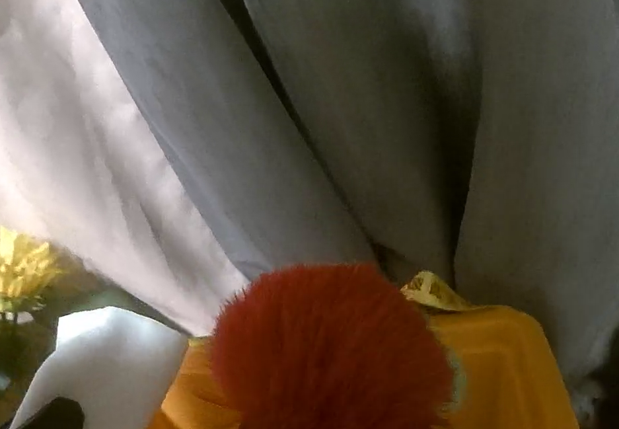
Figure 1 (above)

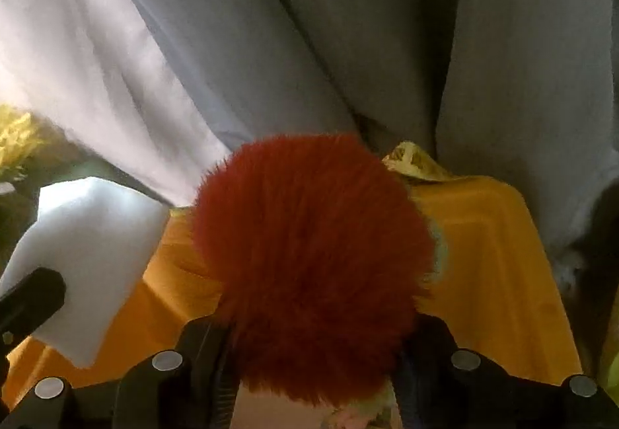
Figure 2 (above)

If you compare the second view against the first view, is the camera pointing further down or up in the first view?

up

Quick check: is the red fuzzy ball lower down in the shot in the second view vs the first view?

no

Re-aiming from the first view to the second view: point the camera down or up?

down

